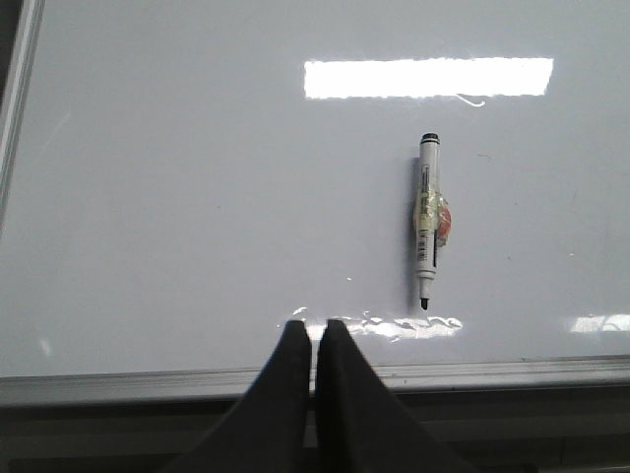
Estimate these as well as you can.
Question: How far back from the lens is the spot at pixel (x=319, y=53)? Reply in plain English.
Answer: The camera depth at the spot at pixel (x=319, y=53) is 43.1 centimeters.

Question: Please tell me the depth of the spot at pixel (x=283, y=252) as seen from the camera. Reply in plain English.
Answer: The camera sees the spot at pixel (x=283, y=252) at a depth of 36.7 centimeters.

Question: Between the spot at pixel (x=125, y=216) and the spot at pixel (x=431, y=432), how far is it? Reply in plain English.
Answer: The distance of the spot at pixel (x=431, y=432) from the spot at pixel (x=125, y=216) is about 28.3 centimeters.

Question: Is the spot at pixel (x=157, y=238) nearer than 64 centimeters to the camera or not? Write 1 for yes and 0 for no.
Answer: 1

